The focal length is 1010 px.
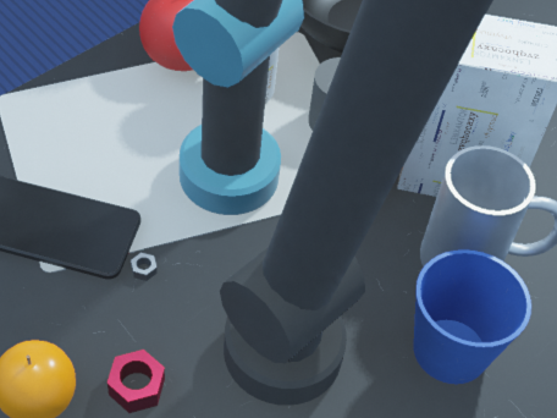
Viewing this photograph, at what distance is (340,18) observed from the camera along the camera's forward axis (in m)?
1.032

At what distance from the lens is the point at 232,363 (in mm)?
766

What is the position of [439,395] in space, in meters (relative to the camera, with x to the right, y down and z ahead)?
(0.122, 0.142, 0.792)

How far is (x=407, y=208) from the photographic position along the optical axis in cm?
89.9

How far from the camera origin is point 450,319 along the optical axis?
82.8 centimetres

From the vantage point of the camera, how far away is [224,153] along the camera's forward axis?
0.836m

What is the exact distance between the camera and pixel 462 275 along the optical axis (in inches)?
31.19

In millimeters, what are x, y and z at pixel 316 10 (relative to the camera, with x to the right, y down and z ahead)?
(39, -202, 1034)

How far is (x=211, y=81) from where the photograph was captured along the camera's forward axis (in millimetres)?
758

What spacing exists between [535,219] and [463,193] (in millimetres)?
91

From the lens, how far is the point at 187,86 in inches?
38.03

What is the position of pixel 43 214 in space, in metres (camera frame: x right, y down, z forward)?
(-0.200, 0.005, 0.852)

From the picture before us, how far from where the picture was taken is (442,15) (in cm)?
43.9

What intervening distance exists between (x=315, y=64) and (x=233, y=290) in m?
0.357
